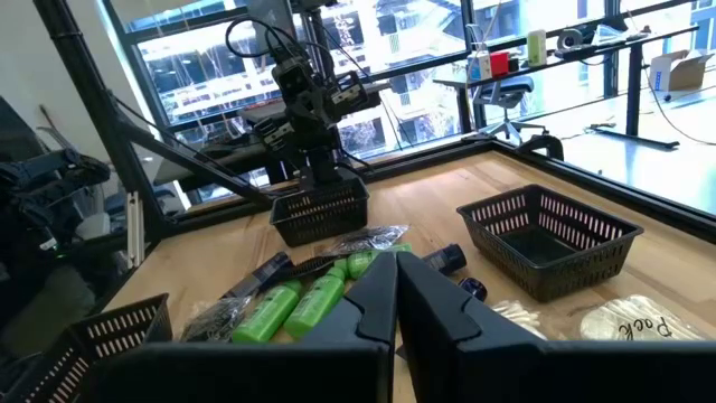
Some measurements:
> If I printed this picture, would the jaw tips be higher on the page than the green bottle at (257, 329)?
Yes.
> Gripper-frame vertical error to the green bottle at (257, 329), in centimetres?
19.2 cm down.
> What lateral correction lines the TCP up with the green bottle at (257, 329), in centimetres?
11.9 cm to the left, roughly.
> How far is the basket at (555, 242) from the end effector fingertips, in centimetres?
Roughly 37.9 cm.
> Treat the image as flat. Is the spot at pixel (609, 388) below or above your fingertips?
In the image, the spot at pixel (609, 388) is below the fingertips.
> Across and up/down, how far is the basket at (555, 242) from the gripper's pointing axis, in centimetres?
You'd move 21.1 cm to the right and 13.7 cm down.
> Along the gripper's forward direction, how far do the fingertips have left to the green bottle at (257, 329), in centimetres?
19.8 cm ahead.
